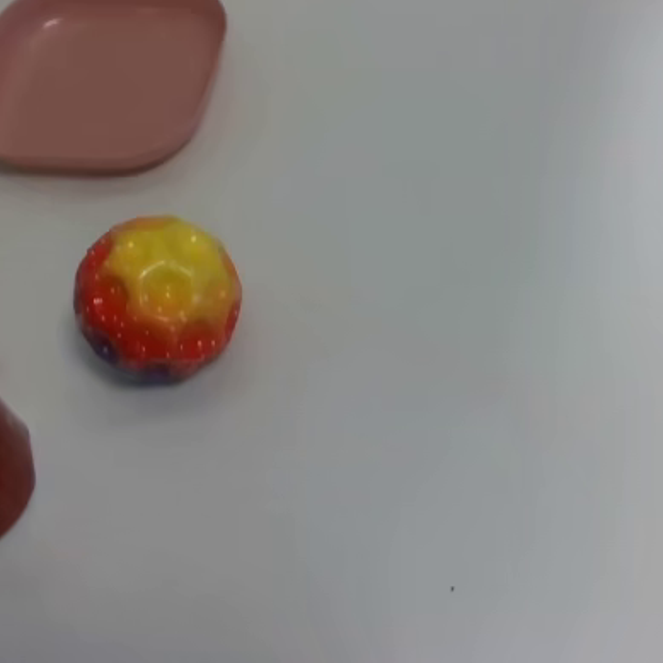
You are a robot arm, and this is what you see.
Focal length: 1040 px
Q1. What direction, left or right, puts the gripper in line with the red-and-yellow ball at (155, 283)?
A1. Left.

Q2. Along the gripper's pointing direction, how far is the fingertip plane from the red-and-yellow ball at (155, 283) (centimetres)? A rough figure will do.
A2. 29 cm.

